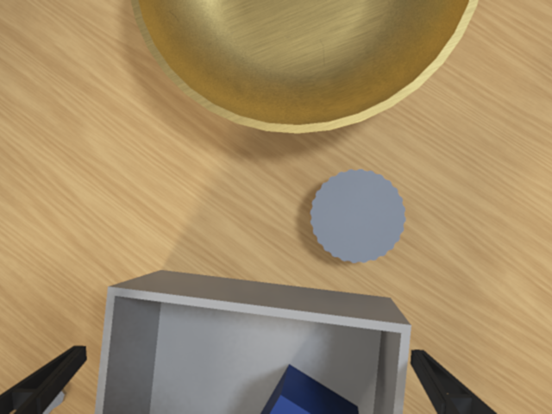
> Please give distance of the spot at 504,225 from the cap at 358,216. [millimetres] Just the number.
62
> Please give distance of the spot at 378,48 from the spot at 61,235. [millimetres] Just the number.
164
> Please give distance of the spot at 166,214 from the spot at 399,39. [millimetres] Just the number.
124
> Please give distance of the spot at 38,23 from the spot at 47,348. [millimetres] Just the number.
152
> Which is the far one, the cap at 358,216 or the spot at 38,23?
spot at 38,23
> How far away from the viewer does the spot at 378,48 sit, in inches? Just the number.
7.2
